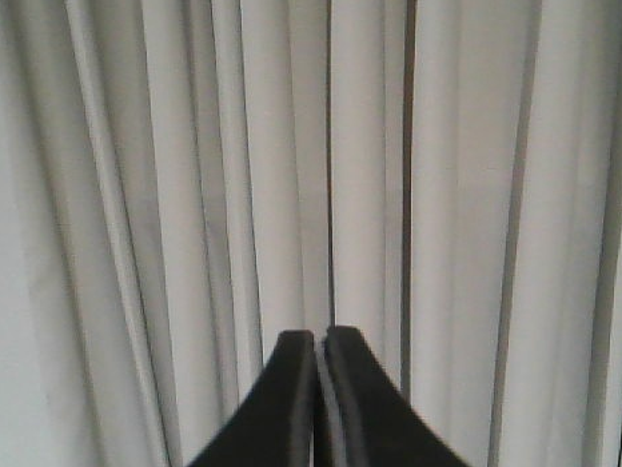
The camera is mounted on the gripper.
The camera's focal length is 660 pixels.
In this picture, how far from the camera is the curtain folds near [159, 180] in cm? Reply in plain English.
Approximately 87.8 cm.
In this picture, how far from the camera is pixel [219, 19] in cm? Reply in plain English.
Approximately 81.1 cm.
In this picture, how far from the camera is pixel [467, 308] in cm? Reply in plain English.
Approximately 94.9 cm.
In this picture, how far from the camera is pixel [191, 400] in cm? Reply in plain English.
Approximately 99.7 cm.
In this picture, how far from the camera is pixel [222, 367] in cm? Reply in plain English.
Approximately 101.4 cm.
